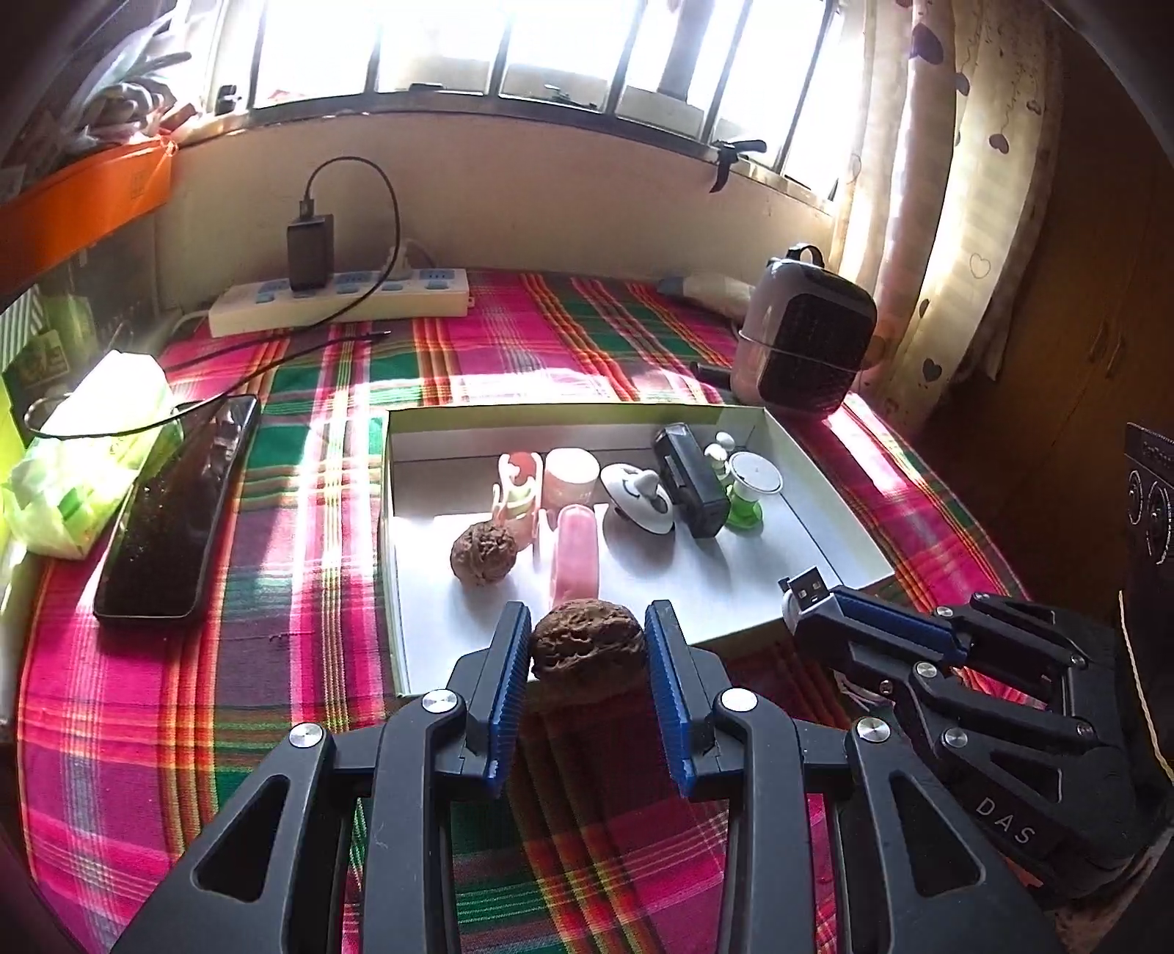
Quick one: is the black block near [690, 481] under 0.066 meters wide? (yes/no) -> Yes
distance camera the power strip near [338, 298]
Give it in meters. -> 0.323
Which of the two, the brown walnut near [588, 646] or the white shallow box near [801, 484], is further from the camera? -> white shallow box
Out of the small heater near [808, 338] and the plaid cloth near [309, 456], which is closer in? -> plaid cloth
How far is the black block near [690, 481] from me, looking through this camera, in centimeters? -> 23.5
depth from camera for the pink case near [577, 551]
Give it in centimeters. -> 18.5
